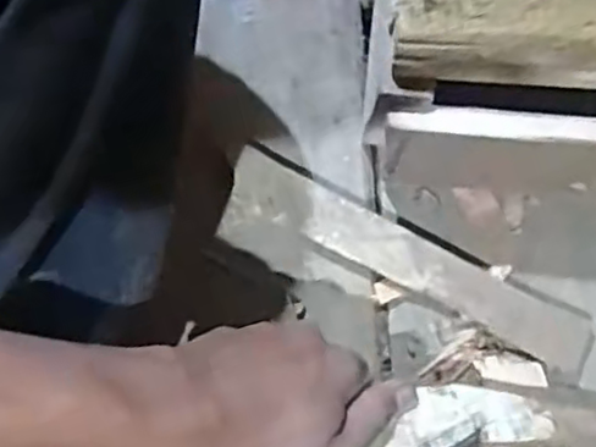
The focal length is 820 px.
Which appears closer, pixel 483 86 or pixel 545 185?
pixel 483 86

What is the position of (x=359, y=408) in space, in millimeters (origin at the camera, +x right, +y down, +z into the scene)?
(32, 95, 419)

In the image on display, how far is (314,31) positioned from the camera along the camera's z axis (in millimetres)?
529

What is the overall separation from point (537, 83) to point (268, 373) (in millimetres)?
195

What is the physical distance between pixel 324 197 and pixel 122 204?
0.498ft

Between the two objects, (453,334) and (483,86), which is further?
(453,334)

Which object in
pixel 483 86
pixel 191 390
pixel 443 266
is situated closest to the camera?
pixel 191 390

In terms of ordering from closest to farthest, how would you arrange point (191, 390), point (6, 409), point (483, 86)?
point (6, 409) → point (191, 390) → point (483, 86)

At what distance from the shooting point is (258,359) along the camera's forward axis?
1.310ft

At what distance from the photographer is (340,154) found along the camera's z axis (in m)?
0.52

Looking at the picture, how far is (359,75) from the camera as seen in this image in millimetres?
524

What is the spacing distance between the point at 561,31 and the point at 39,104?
0.24 meters

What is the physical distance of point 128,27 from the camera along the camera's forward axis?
0.33 metres

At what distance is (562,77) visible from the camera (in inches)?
15.82

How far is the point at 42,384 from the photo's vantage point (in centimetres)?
32.3

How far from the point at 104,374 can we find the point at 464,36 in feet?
0.75

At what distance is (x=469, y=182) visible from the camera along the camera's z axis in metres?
0.50

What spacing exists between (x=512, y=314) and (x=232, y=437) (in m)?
0.20

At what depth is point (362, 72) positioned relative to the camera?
524 mm

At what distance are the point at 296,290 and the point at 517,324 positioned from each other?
0.13 m

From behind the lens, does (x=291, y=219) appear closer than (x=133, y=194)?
No

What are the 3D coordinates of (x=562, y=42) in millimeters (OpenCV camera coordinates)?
(127, -87, 392)

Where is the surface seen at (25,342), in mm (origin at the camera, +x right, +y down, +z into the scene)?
(-111, 49, 335)
